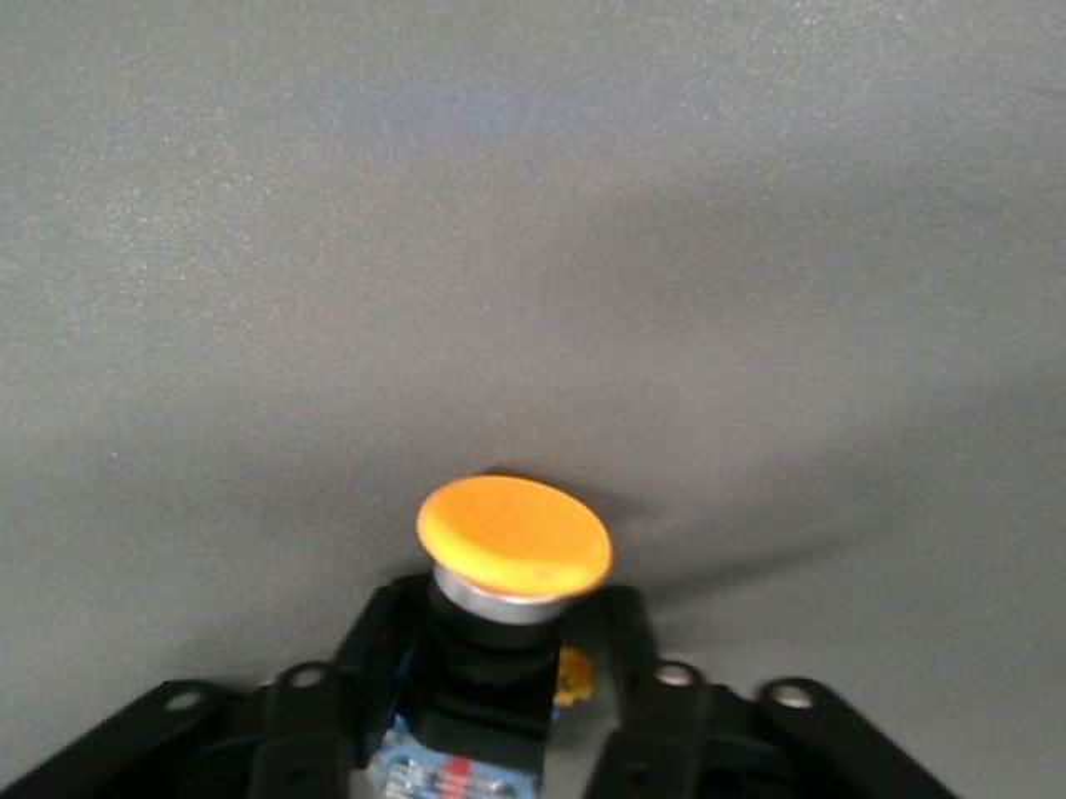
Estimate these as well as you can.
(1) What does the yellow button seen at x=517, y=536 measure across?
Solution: 0.038 meters.
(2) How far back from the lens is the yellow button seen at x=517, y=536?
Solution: 0.127 meters.
